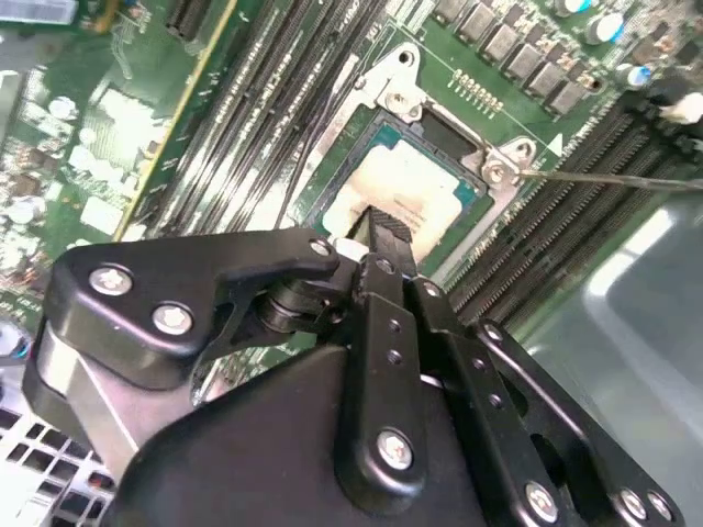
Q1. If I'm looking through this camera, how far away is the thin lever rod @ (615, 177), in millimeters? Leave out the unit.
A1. 166

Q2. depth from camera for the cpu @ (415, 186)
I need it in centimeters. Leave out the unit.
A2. 16.5

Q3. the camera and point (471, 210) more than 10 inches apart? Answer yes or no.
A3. No

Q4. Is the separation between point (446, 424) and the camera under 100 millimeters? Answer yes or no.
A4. Yes

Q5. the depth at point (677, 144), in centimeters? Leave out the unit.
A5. 15.5

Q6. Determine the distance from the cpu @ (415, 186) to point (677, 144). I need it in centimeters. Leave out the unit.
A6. 9.5

